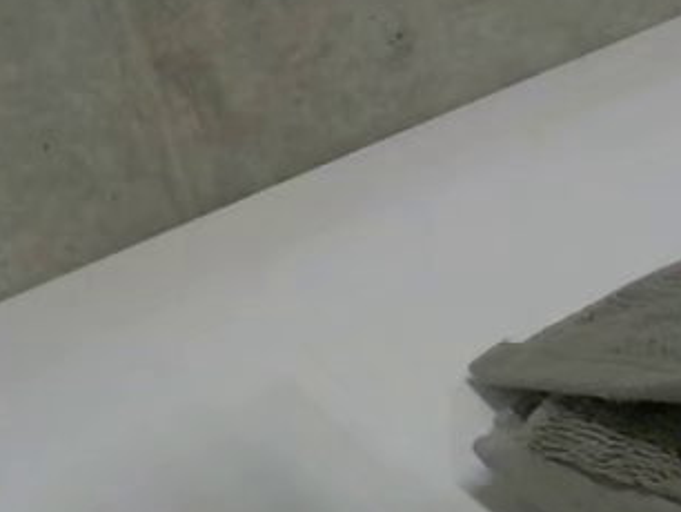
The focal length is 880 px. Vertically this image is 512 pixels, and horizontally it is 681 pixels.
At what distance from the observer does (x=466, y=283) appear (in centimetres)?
48.5

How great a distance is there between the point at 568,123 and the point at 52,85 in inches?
14.73

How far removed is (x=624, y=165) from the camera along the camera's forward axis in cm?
56.2

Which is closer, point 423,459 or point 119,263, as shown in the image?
point 423,459

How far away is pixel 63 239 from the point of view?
2.079 feet

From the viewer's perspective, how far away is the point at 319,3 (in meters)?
0.683

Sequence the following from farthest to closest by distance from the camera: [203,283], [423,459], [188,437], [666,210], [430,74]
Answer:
[430,74] > [203,283] > [666,210] > [188,437] > [423,459]

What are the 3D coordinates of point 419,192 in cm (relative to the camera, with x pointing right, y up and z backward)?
(5.6, 4.5, -61.1)

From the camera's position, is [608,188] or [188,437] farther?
[608,188]

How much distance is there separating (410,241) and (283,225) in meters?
0.110

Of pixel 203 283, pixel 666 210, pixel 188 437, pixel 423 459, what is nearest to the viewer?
pixel 423 459

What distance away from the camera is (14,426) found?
47.7 centimetres

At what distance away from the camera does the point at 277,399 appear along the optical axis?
1.432ft

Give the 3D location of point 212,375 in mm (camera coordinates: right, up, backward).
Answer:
(-65, -61, -470)

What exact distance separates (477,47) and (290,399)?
1.432ft

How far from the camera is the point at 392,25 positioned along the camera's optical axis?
716mm

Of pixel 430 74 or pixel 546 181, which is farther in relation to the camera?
pixel 430 74

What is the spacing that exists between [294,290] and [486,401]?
0.562ft

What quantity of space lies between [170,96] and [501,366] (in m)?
0.366

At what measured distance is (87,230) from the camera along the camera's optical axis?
25.20 inches

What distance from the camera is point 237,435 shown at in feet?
1.380

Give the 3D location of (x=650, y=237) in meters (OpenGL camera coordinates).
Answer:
(0.173, 0.010, -0.474)

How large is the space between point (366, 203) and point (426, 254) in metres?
0.102
